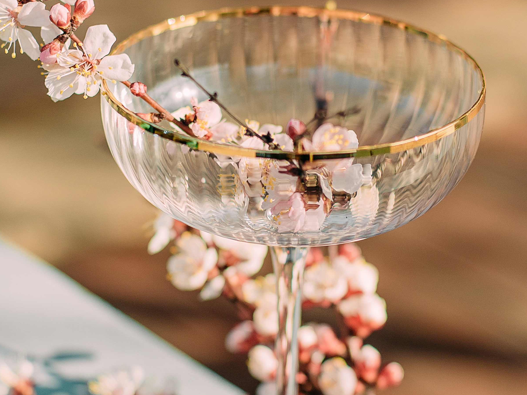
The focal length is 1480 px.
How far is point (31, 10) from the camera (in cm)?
37.0
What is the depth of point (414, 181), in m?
0.390
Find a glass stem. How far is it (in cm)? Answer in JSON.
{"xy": [287, 386], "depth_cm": 45.2}
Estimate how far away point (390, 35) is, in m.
0.447
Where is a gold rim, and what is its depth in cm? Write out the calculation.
Location: (291, 155)
Edges: (105, 82), (483, 94)
Apparent size = √((483 - 105)² + (94 - 82)²) = 378 px
Real size ≈ 10.0 cm
Distance = focal length · real size / apparent size = 1480 · 10.0 / 378 = 39.2 cm
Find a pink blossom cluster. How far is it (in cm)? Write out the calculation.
Location: (283, 175)
Edges: (173, 113), (375, 208)
Apparent size = √((375 - 173)² + (208 - 113)²) = 223 px
Real size ≈ 5.8 cm
Distance = focal length · real size / apparent size = 1480 · 5.8 / 223 = 38.5 cm
